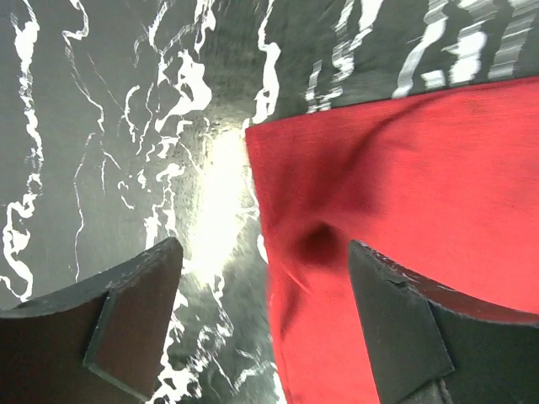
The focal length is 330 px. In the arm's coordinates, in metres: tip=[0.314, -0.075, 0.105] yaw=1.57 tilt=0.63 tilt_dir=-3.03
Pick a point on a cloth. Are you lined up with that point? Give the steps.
Cloth: pixel (425, 177)
Spot straight below the gripper: (278, 200)
Error right in the picture ≈ 0.103 m
Error up in the picture ≈ 0.019 m
Picture right, in the arm's axes = (cos(yaw), sin(yaw)) = (cos(1.57), sin(1.57)) = (0.001, 1.000)
Picture up, in the arm's axes = (-sin(yaw), cos(yaw)) = (-1.000, 0.001)
Move = error right × picture right + error up × picture up = 0.103 × (0.001, 1.000) + 0.019 × (-1.000, 0.001) = (-0.019, 0.103) m
Target = tip + move = (0.314, -0.075) + (-0.019, 0.103) = (0.295, 0.028) m
Length of the move = √((-0.019)² + 0.103²) = 0.105 m
Lined up (within 0.02 m)? 0.105 ≥ 0.02, so no
